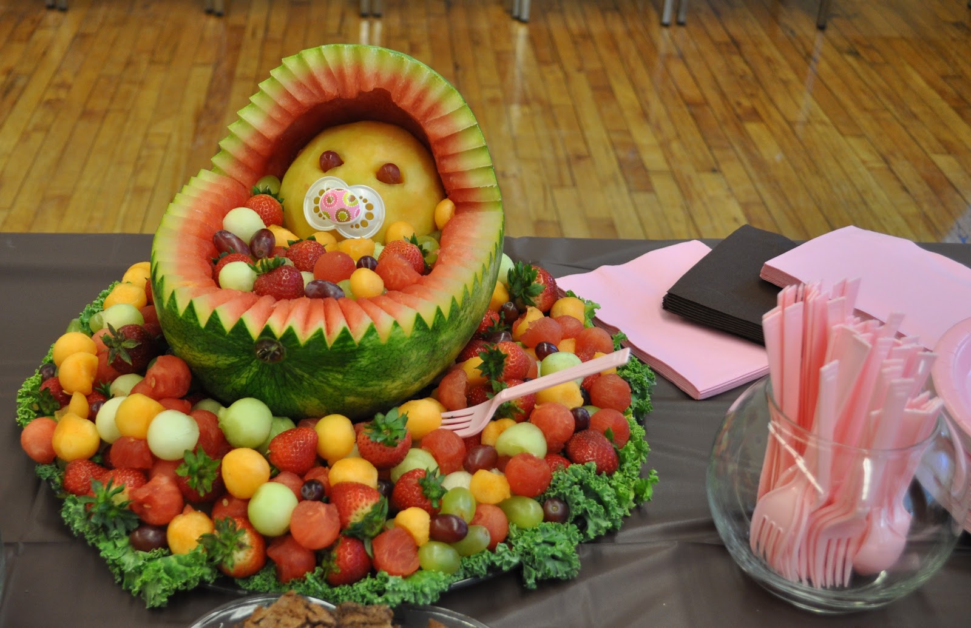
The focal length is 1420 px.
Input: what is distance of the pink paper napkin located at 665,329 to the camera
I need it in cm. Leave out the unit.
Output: 117.1
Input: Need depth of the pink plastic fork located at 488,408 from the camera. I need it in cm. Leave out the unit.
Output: 101.1
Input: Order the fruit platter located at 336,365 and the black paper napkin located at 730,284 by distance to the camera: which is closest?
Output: fruit platter
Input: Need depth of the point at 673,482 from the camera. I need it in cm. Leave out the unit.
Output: 101.1
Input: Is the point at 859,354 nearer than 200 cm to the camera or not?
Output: yes
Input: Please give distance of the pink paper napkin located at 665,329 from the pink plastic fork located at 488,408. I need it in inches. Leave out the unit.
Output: 8.8
